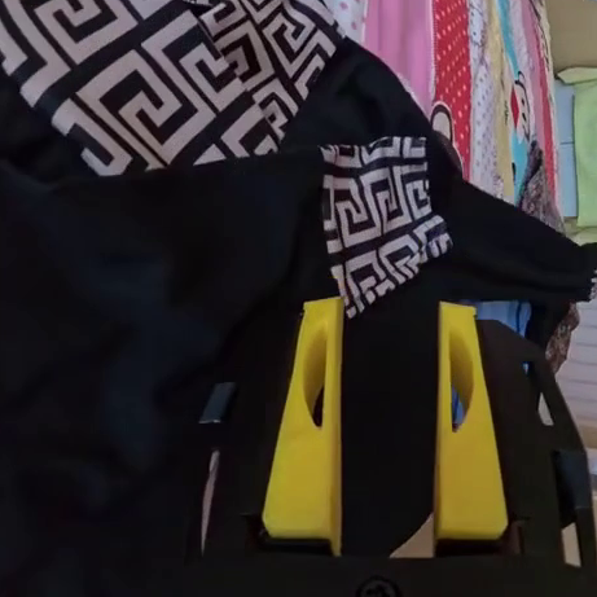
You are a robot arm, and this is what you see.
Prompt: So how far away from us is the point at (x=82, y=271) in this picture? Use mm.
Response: Looks like 112 mm.

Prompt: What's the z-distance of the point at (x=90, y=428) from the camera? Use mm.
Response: Looks like 116 mm.

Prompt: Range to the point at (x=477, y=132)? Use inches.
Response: Estimated at 14.4 in.

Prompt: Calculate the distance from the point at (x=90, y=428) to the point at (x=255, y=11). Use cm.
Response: The distance is about 19.3 cm.

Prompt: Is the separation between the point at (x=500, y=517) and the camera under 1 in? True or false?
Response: False.

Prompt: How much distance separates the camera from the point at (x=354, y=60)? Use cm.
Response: 20.3 cm.

